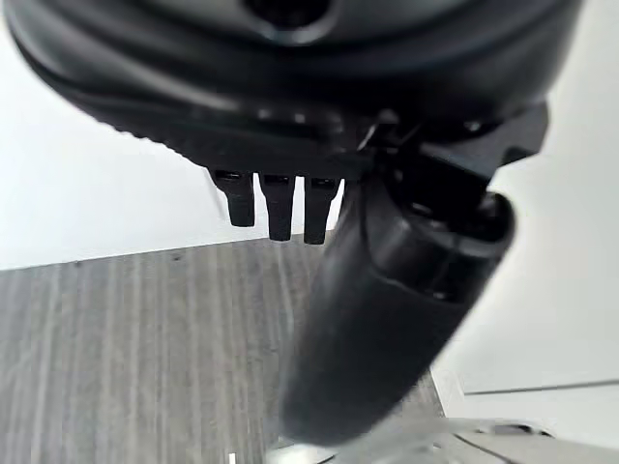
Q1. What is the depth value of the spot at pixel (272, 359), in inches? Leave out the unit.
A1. 24

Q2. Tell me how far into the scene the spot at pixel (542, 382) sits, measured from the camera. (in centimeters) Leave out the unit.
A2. 34

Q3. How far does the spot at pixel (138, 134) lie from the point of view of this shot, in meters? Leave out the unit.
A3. 0.06

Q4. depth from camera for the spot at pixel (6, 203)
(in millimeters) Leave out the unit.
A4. 474

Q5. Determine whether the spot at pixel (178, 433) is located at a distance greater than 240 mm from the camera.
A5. yes

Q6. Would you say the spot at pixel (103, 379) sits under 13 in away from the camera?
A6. no

